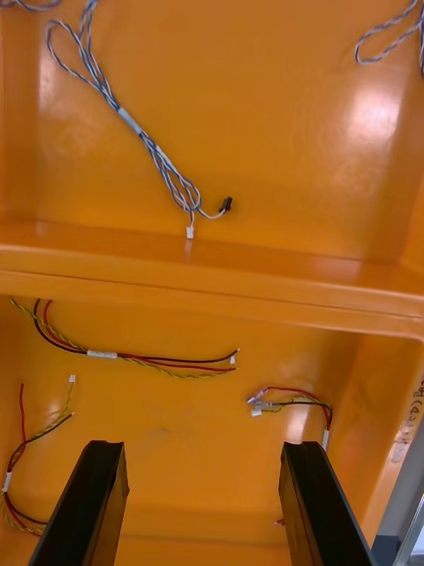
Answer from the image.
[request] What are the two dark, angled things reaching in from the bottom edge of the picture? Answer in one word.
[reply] Fingers
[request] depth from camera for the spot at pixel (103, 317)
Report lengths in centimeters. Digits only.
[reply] 27.8
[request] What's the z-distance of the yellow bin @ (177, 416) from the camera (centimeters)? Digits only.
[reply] 30.8
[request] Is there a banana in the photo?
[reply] No, there is no banana in the photo.
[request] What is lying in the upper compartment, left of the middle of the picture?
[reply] It is a bundled cable of twisted wires with small connectors at its end.
